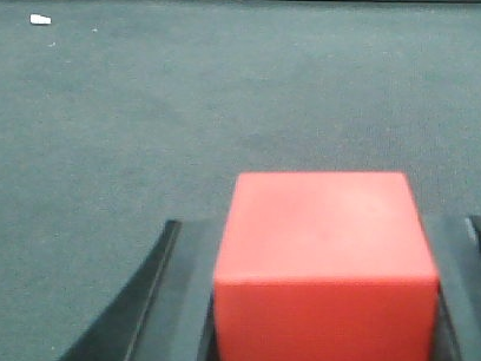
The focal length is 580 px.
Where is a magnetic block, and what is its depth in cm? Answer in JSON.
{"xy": [323, 295], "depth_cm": 8.5}
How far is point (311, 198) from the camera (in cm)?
10.5
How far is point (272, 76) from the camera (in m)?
0.729
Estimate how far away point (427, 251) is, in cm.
9.3
